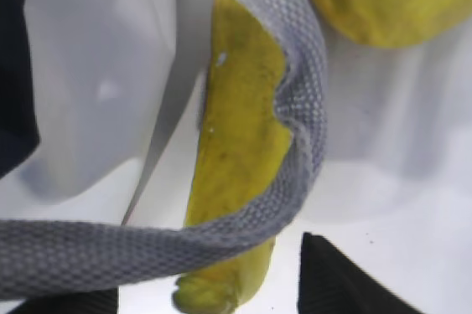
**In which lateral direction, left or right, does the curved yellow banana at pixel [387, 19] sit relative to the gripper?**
Right.

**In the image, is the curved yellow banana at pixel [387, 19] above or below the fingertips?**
Above.

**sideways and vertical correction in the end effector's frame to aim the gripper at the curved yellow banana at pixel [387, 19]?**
6.5 centimetres right and 6.3 centimetres up.

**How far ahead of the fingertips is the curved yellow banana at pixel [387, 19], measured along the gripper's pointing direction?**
5.4 centimetres.

